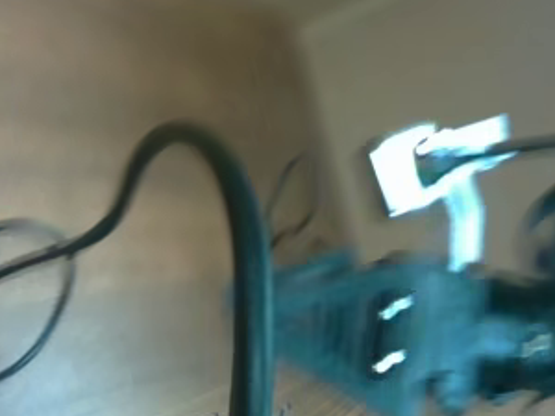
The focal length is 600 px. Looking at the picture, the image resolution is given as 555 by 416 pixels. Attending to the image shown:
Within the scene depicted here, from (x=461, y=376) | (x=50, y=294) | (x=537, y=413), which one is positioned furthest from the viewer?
(x=537, y=413)

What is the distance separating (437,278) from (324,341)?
0.050 m

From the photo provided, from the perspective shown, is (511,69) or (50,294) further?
(511,69)

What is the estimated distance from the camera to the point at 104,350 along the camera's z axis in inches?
19.45

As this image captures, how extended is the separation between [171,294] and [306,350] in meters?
0.375

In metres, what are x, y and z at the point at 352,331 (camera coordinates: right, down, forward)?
(0.029, 0.048, 0.230)

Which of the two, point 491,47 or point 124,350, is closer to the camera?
point 124,350

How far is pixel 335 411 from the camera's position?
0.800m

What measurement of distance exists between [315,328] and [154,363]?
0.346 m

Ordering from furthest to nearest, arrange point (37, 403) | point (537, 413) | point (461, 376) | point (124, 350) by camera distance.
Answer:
1. point (537, 413)
2. point (124, 350)
3. point (37, 403)
4. point (461, 376)

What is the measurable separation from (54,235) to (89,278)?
47 mm

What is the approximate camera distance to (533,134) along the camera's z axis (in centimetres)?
84.6

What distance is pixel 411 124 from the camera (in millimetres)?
936

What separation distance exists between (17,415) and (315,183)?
0.618m

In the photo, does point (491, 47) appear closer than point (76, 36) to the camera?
No

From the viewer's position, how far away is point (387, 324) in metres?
0.228

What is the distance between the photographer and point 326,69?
1010mm

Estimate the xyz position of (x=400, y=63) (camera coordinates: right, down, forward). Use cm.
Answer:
(18.8, -22.0, 94.5)

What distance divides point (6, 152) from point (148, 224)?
161 millimetres

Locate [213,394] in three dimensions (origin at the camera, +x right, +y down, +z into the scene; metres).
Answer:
(-0.065, 0.190, 0.596)

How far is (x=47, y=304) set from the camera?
0.459 m

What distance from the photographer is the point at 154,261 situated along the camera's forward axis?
0.579 m

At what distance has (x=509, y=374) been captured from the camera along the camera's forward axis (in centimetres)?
27.9
